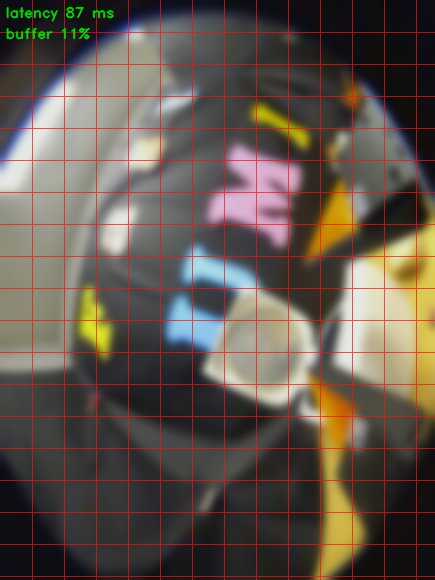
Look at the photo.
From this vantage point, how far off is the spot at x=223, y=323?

0.605m

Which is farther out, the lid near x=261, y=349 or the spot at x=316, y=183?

The spot at x=316, y=183

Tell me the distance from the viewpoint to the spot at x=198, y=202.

0.650m

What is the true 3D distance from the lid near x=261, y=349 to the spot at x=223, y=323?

0.194m

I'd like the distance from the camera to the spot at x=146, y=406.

0.663m

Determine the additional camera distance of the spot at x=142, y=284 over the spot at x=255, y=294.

0.224m

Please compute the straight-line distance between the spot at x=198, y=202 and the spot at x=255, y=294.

0.397m

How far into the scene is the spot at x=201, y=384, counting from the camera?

0.615m

